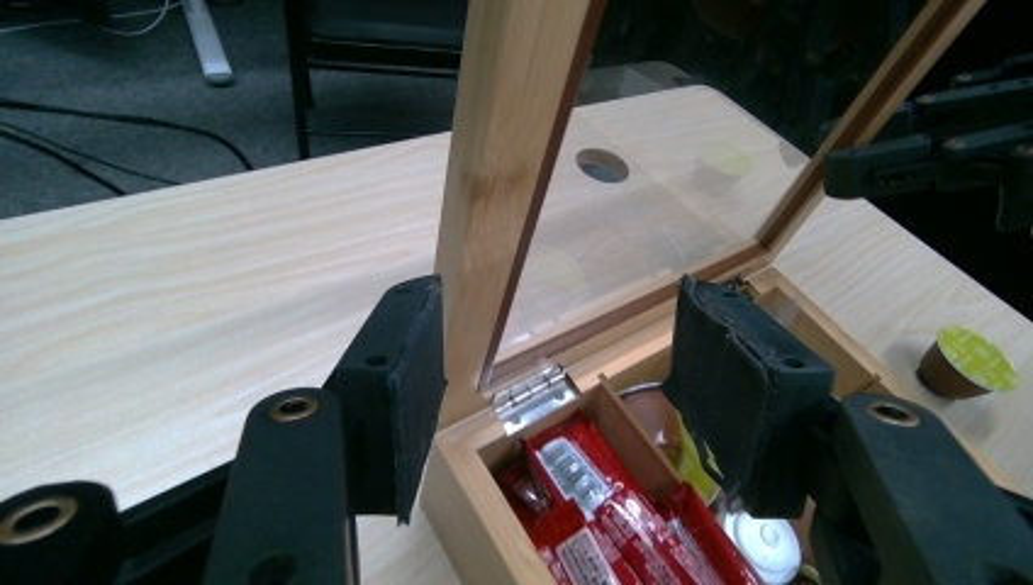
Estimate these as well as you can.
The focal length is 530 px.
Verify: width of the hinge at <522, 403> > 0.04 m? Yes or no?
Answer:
No.
